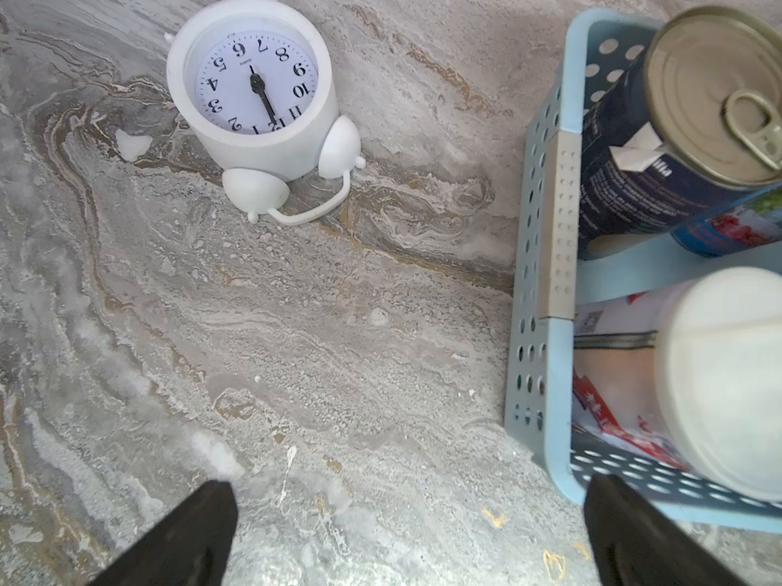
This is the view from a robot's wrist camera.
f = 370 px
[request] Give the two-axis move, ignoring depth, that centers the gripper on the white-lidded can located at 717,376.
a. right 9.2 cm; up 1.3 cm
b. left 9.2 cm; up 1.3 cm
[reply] a
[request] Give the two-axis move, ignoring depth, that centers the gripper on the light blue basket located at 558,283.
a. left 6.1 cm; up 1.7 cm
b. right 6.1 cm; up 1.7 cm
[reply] b
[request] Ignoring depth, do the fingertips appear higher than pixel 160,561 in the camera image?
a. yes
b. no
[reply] a
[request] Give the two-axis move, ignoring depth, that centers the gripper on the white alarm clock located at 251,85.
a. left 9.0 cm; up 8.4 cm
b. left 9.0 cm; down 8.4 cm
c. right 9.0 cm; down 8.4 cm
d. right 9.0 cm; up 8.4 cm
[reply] a
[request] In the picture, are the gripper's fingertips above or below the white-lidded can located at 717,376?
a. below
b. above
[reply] a
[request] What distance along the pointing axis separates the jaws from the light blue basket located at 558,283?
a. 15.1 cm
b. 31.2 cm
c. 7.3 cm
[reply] c
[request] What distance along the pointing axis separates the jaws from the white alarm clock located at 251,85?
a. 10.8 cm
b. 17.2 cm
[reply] b
